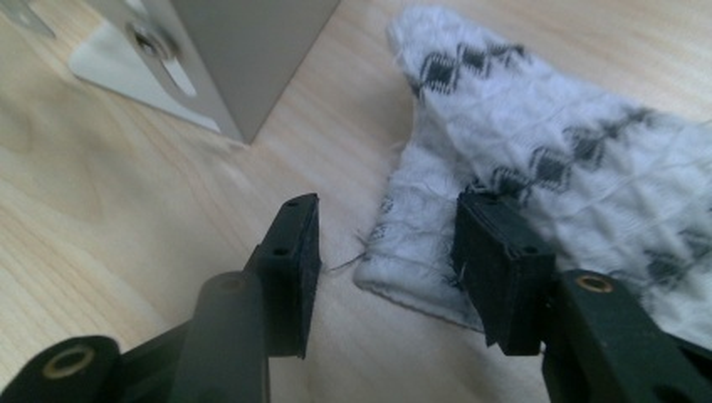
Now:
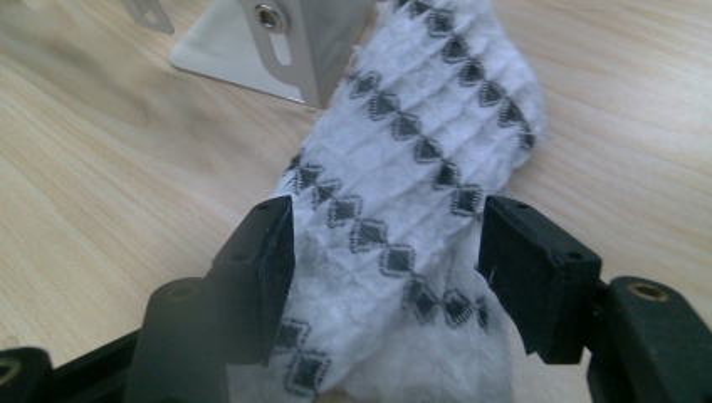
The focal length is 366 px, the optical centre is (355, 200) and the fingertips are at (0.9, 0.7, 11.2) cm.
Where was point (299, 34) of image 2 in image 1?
[195, 64]
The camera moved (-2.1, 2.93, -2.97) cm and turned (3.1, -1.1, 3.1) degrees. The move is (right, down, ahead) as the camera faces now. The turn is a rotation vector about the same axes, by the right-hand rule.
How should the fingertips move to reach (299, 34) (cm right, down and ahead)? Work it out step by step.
In image 1: (195, 64)
Lens distortion: small
Corrected for the turn = (195, 64) rotated by (-3.1, 1.1, -3.1) degrees = (200, 95)
Disparity in x = 200 − 299 = -99 px
Pixels from centre = 200 − 355 = -155 px
Depth = (focal length × move right − pixels from centre × move ahead) ÷ disparity = (366 × (-2.1) − (-155) × (-2.97)) ÷ (-99) = (-768.6 − 460.35) ÷ (-99) = -1228.95 ÷ (-99) = 12.4 cm
Right of the camera = (x − centre x) × depth ÷ focal length = (299 − 355) × 12.4 ÷ 366 = -1.9 cm
Down from the camera = (y − centre y) × depth ÷ focal length = (34 − 200) × 12.4 ÷ 366 = -5.6 cm
From the fingertips = (right, down, depth) − fingertips = (-1.9, -5.6, 12.4) − (0.9, 0.7, 11.2) = (-2.8, -6.3, 1.2) cm
Between the fingers? no
